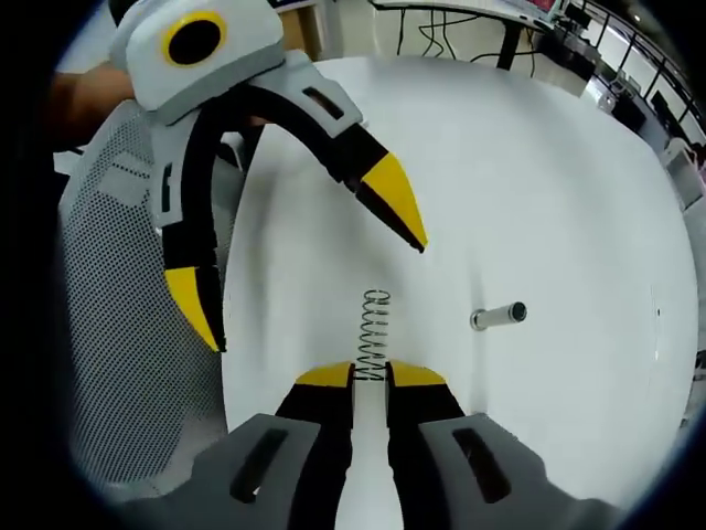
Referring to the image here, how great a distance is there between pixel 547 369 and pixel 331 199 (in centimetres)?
24.0

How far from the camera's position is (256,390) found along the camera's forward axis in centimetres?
15.2

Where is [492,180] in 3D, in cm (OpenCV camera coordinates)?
(12.7, -7.9, 19.2)

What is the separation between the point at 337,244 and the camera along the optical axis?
184mm

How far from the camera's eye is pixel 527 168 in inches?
7.68

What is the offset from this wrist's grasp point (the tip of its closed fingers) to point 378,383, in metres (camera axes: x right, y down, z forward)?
(0.008, 0.023, 0.023)

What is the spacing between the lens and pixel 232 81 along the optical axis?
0.236 feet

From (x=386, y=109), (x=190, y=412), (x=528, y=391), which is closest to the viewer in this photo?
(x=528, y=391)

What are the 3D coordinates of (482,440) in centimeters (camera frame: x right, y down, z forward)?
(3.2, 4.7, 4.2)

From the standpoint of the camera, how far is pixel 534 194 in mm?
184

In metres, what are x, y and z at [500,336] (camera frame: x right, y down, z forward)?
(0.105, 0.056, 0.149)

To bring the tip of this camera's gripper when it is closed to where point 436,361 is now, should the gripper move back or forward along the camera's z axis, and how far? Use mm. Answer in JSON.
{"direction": "forward", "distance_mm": 23}

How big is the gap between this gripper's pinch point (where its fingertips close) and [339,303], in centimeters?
5.7

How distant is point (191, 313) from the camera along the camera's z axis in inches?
3.53

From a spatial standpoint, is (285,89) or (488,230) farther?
(488,230)

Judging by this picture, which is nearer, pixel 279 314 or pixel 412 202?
pixel 412 202

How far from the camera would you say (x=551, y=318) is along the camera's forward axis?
14.7 cm

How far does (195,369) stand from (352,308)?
7.31 inches

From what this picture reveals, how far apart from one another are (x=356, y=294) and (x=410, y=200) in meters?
0.090

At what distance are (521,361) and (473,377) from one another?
0.044 m

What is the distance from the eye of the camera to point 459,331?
6.05 inches

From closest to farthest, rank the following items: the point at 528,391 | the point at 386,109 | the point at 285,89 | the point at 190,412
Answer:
the point at 285,89 → the point at 528,391 → the point at 190,412 → the point at 386,109

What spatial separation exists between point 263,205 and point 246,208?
19mm

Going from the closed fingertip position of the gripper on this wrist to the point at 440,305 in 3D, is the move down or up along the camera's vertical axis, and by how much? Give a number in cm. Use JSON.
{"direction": "up", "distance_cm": 3.0}

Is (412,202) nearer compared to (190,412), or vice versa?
(412,202)

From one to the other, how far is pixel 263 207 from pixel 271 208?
0.034ft

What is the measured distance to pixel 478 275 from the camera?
0.543 ft
